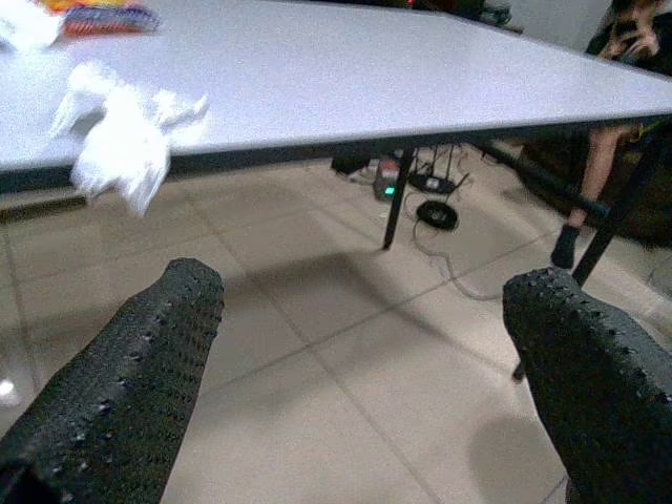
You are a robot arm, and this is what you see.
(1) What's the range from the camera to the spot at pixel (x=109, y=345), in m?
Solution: about 0.067 meters
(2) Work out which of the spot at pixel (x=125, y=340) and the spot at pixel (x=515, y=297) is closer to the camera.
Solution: the spot at pixel (x=125, y=340)
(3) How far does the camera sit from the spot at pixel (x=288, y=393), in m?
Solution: about 0.916 meters
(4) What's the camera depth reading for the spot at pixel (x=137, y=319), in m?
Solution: about 0.073 meters
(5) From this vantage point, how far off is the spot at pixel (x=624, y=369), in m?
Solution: about 0.065 meters
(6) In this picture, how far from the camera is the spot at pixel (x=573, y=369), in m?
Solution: about 0.076 meters
